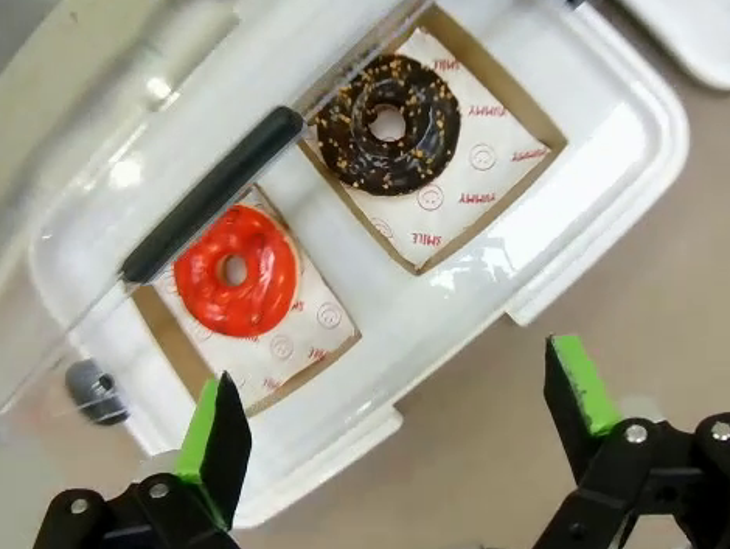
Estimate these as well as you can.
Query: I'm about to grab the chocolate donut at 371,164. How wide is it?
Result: 9.4 centimetres
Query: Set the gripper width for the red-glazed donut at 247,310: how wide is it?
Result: 8.0 centimetres
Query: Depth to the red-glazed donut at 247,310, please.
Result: 35.1 centimetres
